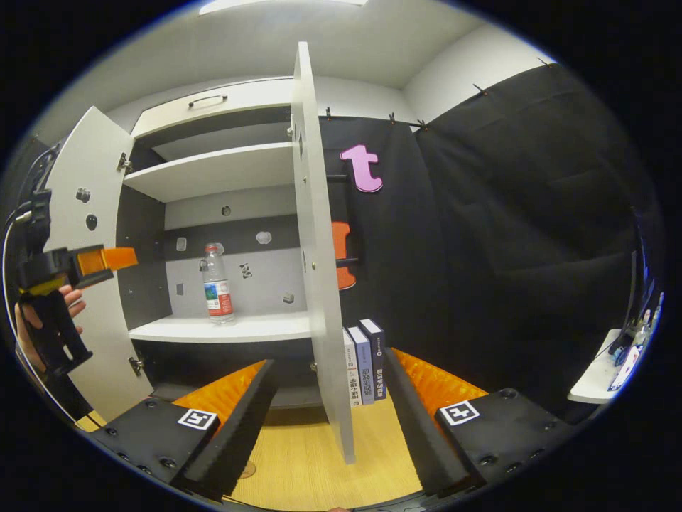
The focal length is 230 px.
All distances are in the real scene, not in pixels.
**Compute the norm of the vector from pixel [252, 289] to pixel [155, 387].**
About 19.6 inches

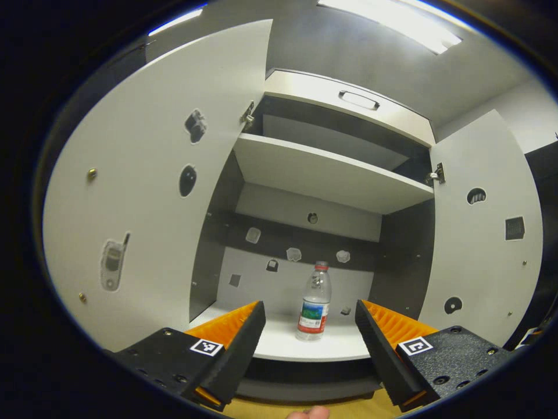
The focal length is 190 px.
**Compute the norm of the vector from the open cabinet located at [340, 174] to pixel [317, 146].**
About 8.5 inches

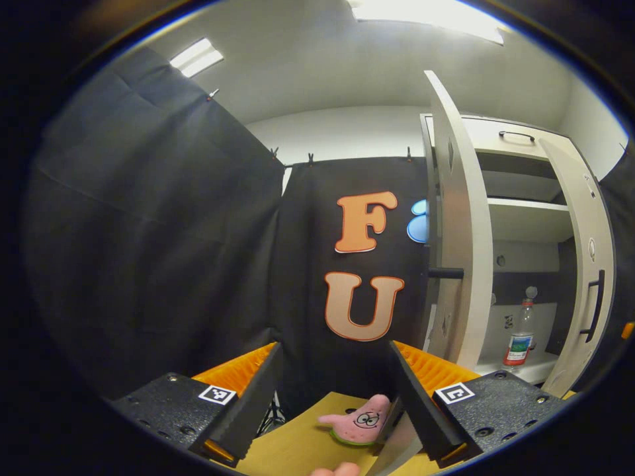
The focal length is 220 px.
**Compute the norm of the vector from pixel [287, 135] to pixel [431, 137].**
About 88.3 inches

